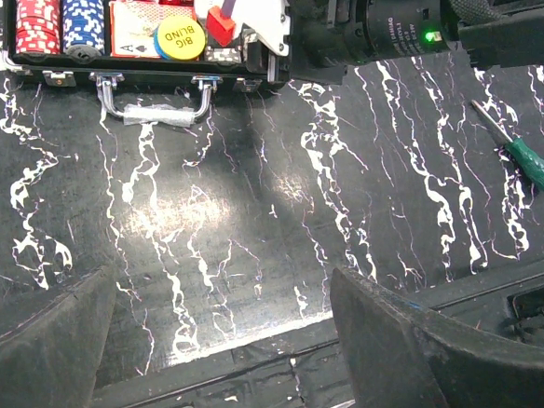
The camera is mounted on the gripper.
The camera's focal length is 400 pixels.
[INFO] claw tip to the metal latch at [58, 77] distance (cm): 33.5
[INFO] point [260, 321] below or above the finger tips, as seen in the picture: below
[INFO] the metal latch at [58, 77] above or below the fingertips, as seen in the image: above
